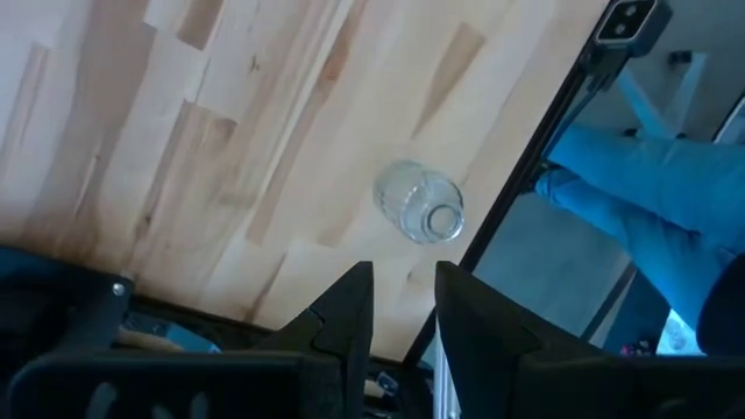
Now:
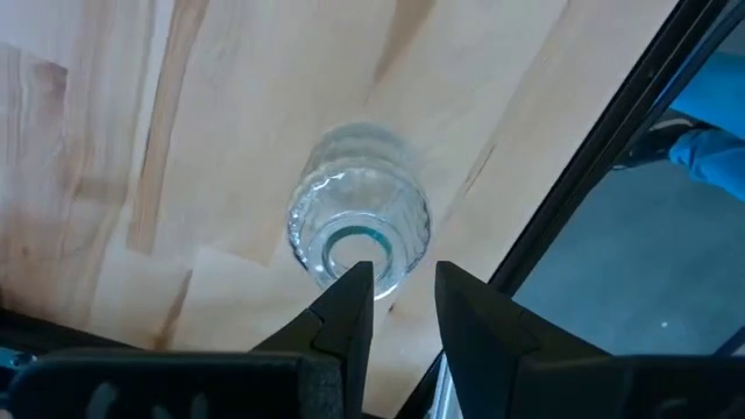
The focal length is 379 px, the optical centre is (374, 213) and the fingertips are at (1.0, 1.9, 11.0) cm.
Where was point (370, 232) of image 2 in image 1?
[450, 210]
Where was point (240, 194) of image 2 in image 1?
[328, 201]
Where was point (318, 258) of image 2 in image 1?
[419, 226]
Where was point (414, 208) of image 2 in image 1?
[458, 196]
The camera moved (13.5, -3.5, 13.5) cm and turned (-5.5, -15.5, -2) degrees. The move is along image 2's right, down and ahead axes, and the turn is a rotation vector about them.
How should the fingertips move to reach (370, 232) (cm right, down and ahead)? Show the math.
In image 1: (450, 210)
Lens distortion: small
Without the rotation = (450, 210) rotated by (5.5, 15.5, 2) degrees = (567, 176)
Shift in x = 567 - 370 = 197 px
Pixels from centre = 567 - 374 = 193 px
Depth = (focal length * move right - pixels from centre * move ahead) / shift = (379 * 13.5 - 193 * 13.5) / 197 = (5116.5 - 2605.5) / 197 = 2511 / 197 = 12.7 cm
Right of the camera = (x - centre x) * depth / focal length = (370 - 374) * 12.7 / 379 = -0.1 cm
Down from the camera = (y - centre y) * depth / focal length = (232 - 213) * 12.7 / 379 = 0.6 cm
Offset = (right, down, depth) - fingertips = (-0.1, 0.6, 12.7) - (1.0, 1.9, 11.0) = (-1.1, -1.3, 1.7) cm
Between the fingers? no
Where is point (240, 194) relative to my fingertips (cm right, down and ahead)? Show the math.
In image 1: (328, 201)
Lens distortion: small
Without the rotation = (328, 201) rotated by (5.5, 15.5, 2) degrees = (432, 164)
Shift in x = 432 - 240 = 192 px
Pixels from centre = 432 - 374 = 58 px
Depth = (focal length * move right - pixels from centre * move ahead) / shift = (379 * 13.5 - 58 * 13.5) / 192 = (5116.5 - 783) / 192 = 4333.5 / 192 = 22.6 cm
Right of the camera = (x - centre x) * depth / focal length = (240 - 374) * 22.6 / 379 = -8.0 cm
Down from the camera = (y - centre y) * depth / focal length = (194 - 213) * 22.6 / 379 = -1.1 cm
Offset = (right, down, depth) - fingertips = (-8.0, -1.1, 22.6) - (1.0, 1.9, 11.0) = (-9.0, -3.0, 11.6) cm
Between the fingers? no
